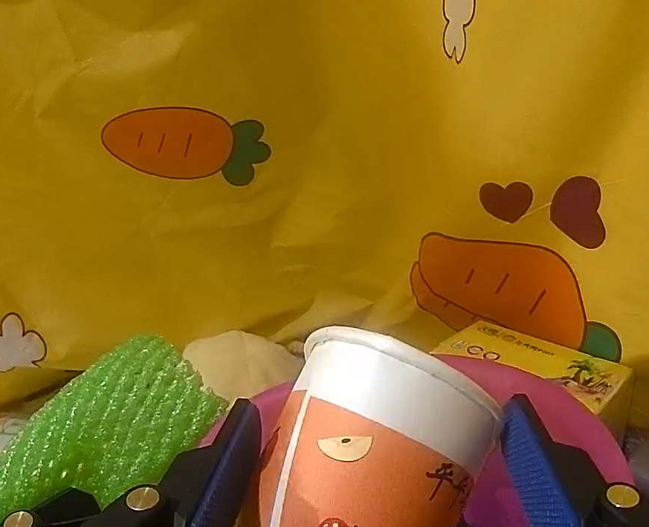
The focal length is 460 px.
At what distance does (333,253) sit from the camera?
19.59 inches

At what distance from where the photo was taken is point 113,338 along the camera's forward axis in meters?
0.42

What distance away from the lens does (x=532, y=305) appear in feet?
1.11

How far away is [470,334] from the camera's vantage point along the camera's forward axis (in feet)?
1.18

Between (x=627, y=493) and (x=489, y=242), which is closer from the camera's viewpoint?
(x=627, y=493)

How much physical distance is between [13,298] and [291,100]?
32.8 cm

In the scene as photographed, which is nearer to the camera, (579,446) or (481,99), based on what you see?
(579,446)

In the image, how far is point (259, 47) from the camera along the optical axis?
0.41 metres

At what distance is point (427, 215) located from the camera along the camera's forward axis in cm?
35.9

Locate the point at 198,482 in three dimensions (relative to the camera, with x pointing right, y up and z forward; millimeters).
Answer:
(-26, -42, 81)

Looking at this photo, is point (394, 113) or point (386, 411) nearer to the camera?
point (386, 411)

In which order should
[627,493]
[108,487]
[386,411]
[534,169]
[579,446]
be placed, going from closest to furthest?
1. [627,493]
2. [386,411]
3. [108,487]
4. [579,446]
5. [534,169]

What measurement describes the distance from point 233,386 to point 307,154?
24.0 centimetres

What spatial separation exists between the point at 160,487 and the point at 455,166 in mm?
282

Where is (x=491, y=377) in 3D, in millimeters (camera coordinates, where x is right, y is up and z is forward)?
(90, -62, 231)

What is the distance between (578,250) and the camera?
276 mm

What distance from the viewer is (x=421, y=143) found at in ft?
1.13

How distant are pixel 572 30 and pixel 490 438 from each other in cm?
21.8

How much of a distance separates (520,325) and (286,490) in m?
0.32

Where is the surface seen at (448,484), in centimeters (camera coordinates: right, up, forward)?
(2.6, -4.8, 8.8)

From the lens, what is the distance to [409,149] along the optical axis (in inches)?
14.28

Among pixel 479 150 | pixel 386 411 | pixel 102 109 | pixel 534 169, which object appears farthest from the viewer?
pixel 102 109

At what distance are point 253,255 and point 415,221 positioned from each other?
19.3 centimetres
